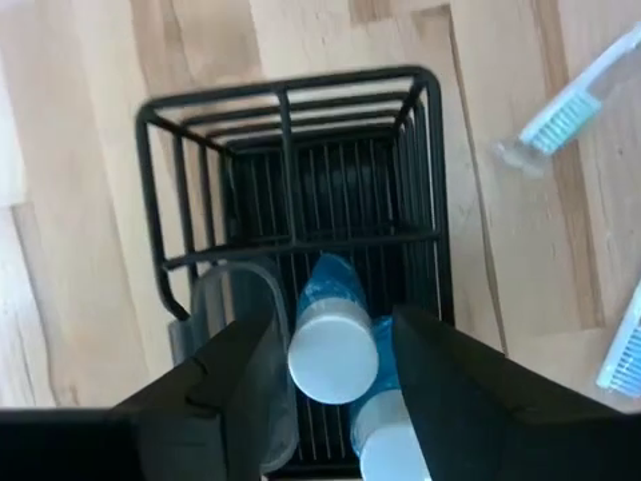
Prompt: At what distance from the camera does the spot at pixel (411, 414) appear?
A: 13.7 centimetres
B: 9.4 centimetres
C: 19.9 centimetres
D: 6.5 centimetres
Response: B

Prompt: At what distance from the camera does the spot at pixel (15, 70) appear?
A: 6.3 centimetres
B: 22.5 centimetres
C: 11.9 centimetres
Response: B

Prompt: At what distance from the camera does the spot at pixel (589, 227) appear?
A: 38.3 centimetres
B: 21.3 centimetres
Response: B

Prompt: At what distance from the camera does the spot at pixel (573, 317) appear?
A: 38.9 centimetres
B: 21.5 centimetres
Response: B

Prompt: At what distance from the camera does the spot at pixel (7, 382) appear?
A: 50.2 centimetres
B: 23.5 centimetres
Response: B

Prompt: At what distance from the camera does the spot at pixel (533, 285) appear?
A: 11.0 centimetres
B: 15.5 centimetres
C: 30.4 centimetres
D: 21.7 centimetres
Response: D

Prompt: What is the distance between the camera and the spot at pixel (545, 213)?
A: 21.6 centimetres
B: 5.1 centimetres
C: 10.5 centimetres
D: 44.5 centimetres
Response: A

